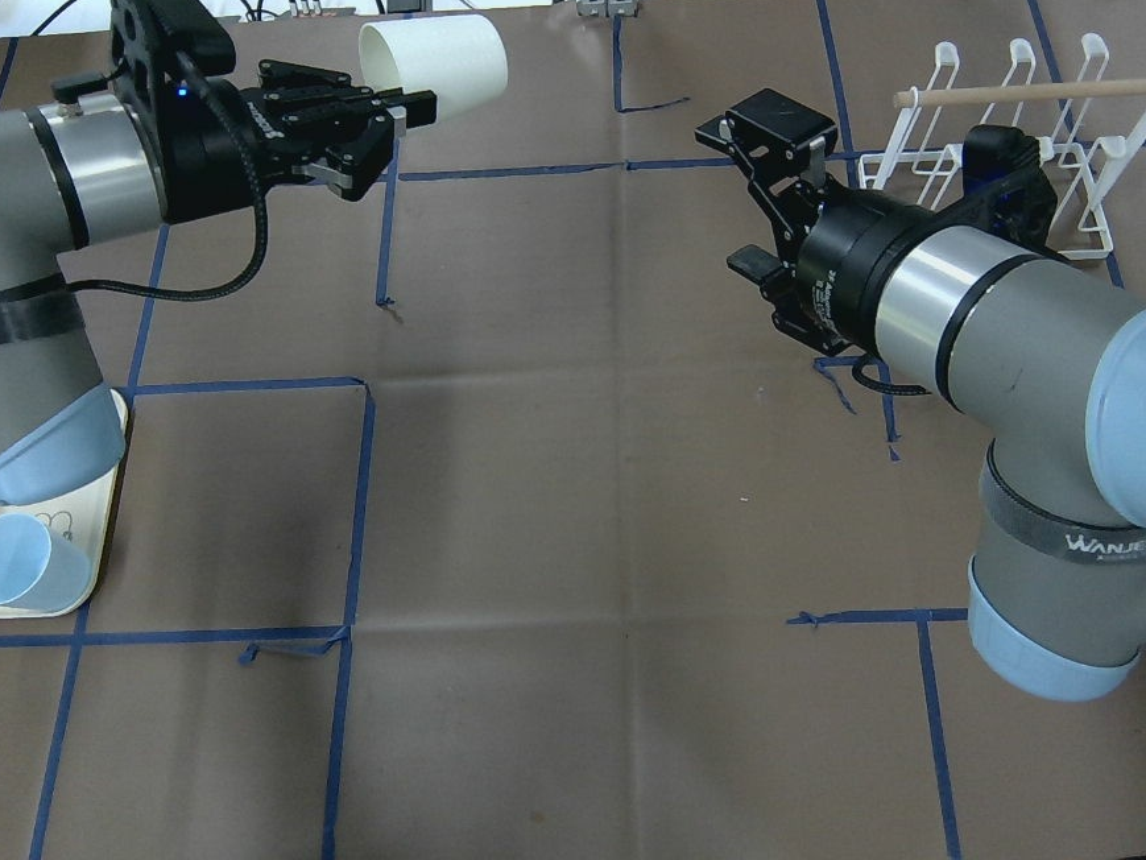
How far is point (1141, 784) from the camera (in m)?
0.717
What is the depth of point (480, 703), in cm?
76.7
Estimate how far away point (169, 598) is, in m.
0.816
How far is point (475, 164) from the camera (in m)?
0.992
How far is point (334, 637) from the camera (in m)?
0.796
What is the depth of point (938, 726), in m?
0.741
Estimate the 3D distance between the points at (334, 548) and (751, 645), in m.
0.377
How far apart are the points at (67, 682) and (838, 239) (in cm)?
74.8
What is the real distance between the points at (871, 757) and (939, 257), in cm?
48.9
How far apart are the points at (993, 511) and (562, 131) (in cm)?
72.0
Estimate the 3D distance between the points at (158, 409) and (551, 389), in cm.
38.4
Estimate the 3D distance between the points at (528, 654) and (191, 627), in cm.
29.8
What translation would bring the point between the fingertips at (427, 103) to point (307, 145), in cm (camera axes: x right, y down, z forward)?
-5.6, 4.8, -7.5
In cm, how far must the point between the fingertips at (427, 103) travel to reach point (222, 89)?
13.9
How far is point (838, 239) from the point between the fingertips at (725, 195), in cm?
14.1
